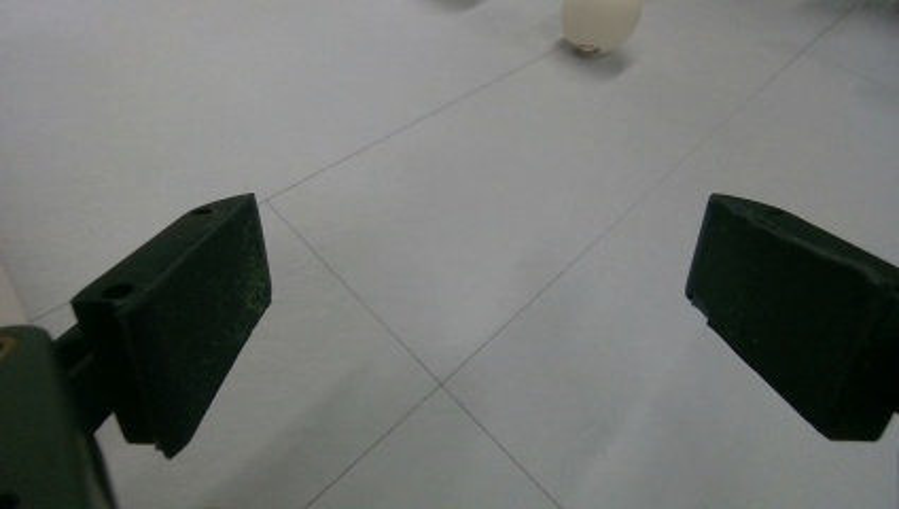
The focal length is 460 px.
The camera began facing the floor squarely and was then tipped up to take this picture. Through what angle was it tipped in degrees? 38
